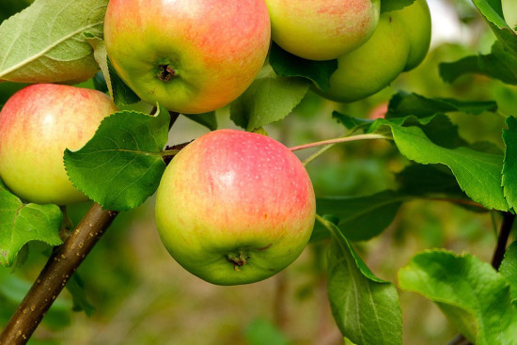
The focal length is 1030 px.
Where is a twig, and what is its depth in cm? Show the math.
Location: (59, 271)
Endpoints: (5, 344), (174, 113)
Size in pixels = √((174 - 5)² + (344 - 113)²) = 286 px
Physical size ≈ 13.8 cm
Distance from the camera = focal length · physical size / size in pixels = 1030 · 13.8 / 286 = 49.7 cm
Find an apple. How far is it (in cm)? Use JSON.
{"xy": [186, 31], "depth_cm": 44.2}
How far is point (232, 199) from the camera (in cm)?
44.3
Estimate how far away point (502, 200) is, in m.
0.46
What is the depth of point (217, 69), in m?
0.45
